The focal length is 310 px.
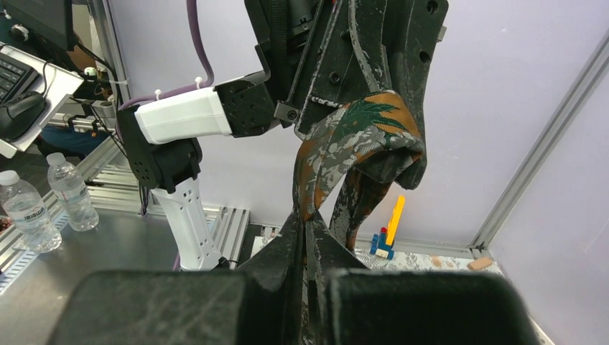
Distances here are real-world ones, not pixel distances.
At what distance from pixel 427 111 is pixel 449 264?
0.443 metres

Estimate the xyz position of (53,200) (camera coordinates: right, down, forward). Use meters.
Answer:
(-0.729, 0.069, 0.881)

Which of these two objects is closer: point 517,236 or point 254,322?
point 254,322

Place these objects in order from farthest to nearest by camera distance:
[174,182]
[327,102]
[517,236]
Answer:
1. [517,236]
2. [174,182]
3. [327,102]

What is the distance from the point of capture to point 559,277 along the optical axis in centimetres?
68.8

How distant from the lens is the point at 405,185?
0.396ft

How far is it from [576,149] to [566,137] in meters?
0.042

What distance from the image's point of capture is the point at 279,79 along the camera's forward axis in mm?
279

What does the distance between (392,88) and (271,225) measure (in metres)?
0.834

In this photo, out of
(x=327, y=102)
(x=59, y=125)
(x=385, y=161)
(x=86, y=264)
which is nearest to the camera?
(x=385, y=161)

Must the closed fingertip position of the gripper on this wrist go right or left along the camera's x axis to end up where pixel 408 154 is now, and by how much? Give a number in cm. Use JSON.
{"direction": "right", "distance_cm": 3.8}

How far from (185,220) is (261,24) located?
1.180 feet

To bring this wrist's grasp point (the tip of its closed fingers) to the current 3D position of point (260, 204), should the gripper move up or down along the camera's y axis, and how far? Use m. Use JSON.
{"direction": "down", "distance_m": 0.066}

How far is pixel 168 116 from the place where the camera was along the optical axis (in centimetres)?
38.3

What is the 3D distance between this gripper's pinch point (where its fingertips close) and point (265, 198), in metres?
0.769

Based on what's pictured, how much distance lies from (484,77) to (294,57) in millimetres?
587

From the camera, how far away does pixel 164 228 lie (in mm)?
855

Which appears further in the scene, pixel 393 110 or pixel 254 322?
pixel 393 110

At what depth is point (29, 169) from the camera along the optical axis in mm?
1271

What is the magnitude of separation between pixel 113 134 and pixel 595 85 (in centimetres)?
109.3

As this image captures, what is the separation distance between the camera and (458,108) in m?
0.722

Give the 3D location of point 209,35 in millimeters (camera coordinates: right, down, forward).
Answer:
(-205, -293, 644)

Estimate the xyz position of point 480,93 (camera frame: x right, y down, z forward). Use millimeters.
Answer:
(393, -188, 698)

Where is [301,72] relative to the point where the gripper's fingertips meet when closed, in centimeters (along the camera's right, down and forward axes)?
(-0.3, -8.2, 4.2)

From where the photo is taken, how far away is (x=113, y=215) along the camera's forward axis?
0.871 m

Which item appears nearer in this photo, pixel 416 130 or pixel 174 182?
pixel 416 130

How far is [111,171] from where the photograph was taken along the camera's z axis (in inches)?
40.33
